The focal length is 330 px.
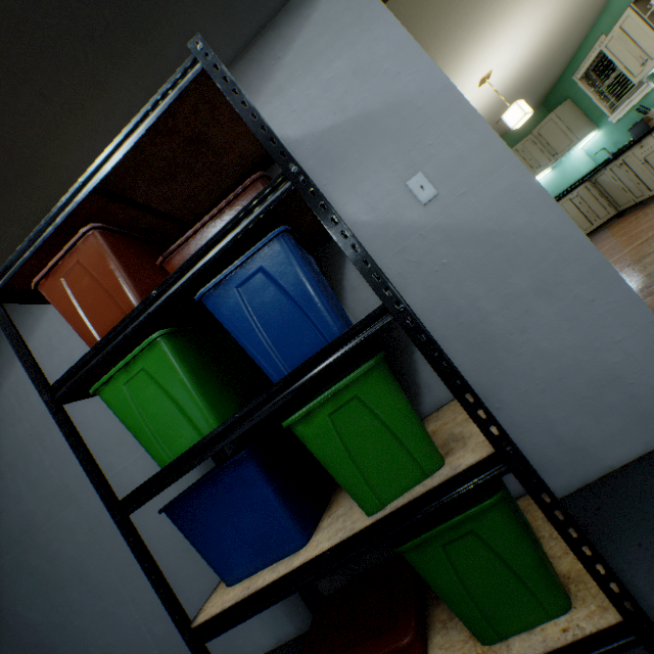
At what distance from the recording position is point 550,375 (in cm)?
133

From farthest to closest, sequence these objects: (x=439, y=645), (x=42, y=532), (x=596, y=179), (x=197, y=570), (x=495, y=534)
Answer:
1. (x=596, y=179)
2. (x=42, y=532)
3. (x=197, y=570)
4. (x=439, y=645)
5. (x=495, y=534)

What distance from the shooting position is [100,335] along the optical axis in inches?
46.6

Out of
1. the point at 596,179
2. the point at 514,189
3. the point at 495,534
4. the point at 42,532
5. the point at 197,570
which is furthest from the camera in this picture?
the point at 596,179

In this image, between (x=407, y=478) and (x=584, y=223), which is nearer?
(x=407, y=478)

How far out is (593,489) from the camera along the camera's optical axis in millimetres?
1270

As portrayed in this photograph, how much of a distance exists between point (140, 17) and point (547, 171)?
23.7 feet

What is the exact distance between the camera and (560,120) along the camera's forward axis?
5.62 meters

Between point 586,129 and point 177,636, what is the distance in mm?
8173

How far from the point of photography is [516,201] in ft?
4.40

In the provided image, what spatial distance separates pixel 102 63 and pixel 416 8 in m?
2.19

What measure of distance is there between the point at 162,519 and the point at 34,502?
0.93 meters

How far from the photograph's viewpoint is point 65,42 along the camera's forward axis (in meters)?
1.17

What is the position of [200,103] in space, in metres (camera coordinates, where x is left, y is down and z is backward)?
(0.43, -0.77, -1.12)

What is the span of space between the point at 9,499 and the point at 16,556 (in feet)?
1.20

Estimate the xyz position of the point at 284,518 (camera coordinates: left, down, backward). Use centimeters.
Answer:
(14, 62, -105)

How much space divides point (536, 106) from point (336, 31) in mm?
6639

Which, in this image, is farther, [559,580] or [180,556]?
[180,556]

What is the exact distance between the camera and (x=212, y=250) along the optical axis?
995 millimetres

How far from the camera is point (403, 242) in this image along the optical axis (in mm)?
1451

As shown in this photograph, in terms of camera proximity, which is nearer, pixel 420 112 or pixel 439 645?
pixel 439 645

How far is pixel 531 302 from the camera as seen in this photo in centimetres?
134

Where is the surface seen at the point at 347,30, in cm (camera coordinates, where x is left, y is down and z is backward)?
(-9, -134, -147)
